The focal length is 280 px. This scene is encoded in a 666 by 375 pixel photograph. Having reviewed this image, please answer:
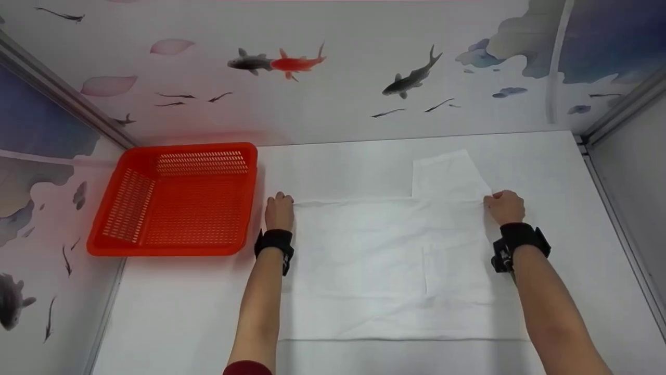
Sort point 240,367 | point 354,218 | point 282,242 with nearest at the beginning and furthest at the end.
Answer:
1. point 240,367
2. point 282,242
3. point 354,218

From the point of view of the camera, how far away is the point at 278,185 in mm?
714

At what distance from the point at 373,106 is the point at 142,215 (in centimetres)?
63.9

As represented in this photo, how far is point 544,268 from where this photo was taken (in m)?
0.396

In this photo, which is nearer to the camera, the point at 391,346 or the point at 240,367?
the point at 240,367

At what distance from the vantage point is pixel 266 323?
36.3 centimetres

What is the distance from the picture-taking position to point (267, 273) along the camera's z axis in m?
0.438

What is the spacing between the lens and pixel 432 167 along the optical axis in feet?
2.257

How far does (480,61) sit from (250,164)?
1.693 ft

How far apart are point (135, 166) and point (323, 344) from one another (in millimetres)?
611

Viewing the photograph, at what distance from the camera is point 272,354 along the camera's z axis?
13.74 inches

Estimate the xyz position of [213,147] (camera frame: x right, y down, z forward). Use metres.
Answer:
(-0.278, -0.094, 0.668)

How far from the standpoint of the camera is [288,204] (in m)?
0.598

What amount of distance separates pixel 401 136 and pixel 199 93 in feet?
1.580

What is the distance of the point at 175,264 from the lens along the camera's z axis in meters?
0.663

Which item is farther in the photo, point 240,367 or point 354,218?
point 354,218

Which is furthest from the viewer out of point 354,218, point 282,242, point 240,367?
point 354,218

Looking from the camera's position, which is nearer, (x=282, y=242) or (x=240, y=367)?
(x=240, y=367)

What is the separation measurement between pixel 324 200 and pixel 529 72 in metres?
0.501

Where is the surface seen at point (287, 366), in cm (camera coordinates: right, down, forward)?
(-8.0, 35.7, 55.0)

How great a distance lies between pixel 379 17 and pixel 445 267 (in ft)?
1.679

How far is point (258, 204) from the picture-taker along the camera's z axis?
0.693 meters

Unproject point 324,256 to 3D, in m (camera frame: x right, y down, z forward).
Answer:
(-0.008, 0.157, 0.625)
